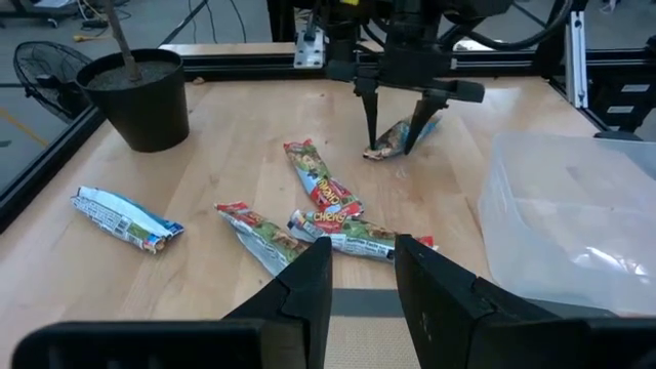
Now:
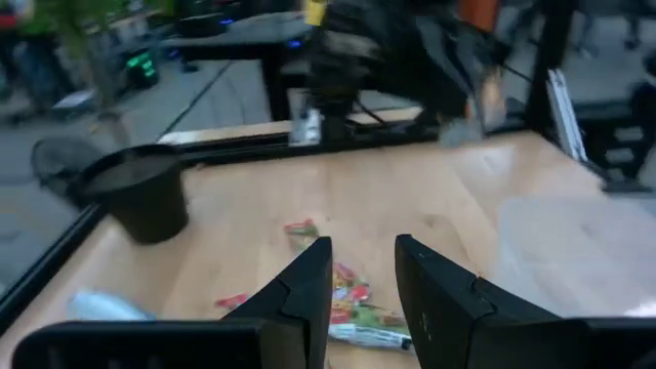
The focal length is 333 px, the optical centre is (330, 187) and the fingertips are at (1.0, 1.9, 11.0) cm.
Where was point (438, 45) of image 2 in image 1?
out of view
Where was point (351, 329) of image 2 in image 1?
[341, 239]
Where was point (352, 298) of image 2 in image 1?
[345, 213]
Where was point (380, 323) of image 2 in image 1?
[370, 235]
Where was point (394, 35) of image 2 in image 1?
out of view
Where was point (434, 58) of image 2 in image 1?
out of view
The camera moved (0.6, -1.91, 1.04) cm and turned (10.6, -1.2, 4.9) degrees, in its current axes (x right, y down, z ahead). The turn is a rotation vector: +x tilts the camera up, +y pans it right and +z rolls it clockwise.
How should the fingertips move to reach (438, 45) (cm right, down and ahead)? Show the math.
In image 1: out of view, so can't triangulate
Estimated depth ~ 23.7 cm
Right of the camera = (x - centre x) * depth / focal length = (438 - 330) * 23.7 / 333 = 7.7 cm
Down from the camera = (y - centre y) * depth / focal length = (45 - 187) * 23.7 / 333 = -10.1 cm
From the fingertips = (right, down, depth) - fingertips = (7.7, -10.1, 23.7) - (1.0, 1.9, 11.0) = (6.7, -12.0, 12.7) cm
Between the fingers? no
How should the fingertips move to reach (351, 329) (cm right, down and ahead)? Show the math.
In image 1: (341, 239)
Lens distortion: small
Corrected for the turn = (341, 239) rotated by (-10.6, 1.2, -4.9) degrees = (356, 303)
Parallax in y = 303 - 329 = -26 px
Pixels from centre = 303 - 187 = 116 px
Depth = (focal length * move down - pixels from centre * move ahead) / parallax = (333 * (-1.91) - 116 * 1.04) / (-26) = (-636.03 - 120.64) / (-26) = -756.67 / (-26) = 29.1 cm
Right of the camera = (x - centre x) * depth / focal length = (351 - 330) * 29.1 / 333 = 1.8 cm
Down from the camera = (y - centre y) * depth / focal length = (329 - 187) * 29.1 / 333 = 12.4 cm
From the fingertips = (right, down, depth) - fingertips = (1.8, 12.4, 29.1) - (1.0, 1.9, 11.0) = (0.8, 10.5, 18.1) cm
Between the fingers? no
